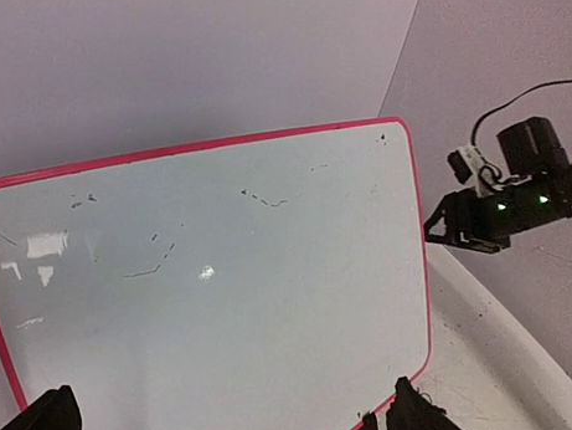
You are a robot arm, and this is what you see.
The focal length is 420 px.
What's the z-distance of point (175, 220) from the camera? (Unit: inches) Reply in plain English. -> The depth of point (175, 220) is 9.9 in.
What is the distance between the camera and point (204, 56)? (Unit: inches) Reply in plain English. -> As far as I can tell, point (204, 56) is 24.1 in from the camera.
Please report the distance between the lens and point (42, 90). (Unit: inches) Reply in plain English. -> The distance from the camera to point (42, 90) comes out to 19.9 in.
